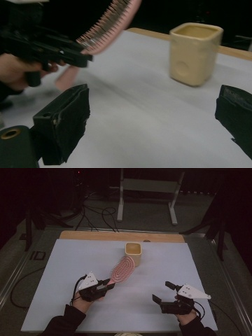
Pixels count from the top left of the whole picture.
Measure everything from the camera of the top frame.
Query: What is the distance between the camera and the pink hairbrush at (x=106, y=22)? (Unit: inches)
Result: 9.3
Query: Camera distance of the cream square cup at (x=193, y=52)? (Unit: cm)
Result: 28.0
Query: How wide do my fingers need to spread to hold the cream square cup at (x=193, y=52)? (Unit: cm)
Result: 9.8
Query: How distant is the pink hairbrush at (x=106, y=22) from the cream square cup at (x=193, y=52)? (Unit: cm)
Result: 16.3
